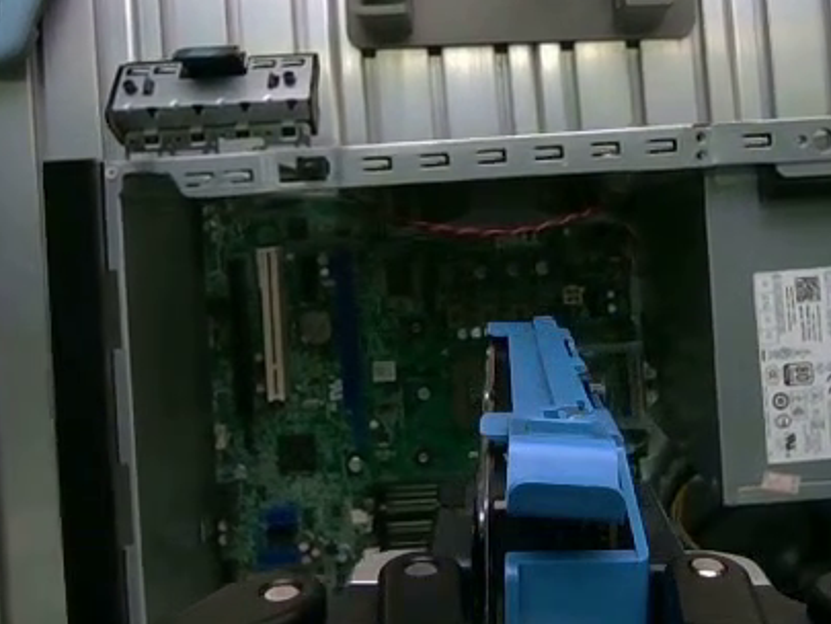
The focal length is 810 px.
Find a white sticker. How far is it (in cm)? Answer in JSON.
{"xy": [811, 327], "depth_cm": 32.9}
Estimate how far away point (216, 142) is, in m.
0.359
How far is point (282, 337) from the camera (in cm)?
45.2
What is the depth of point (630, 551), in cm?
11.8
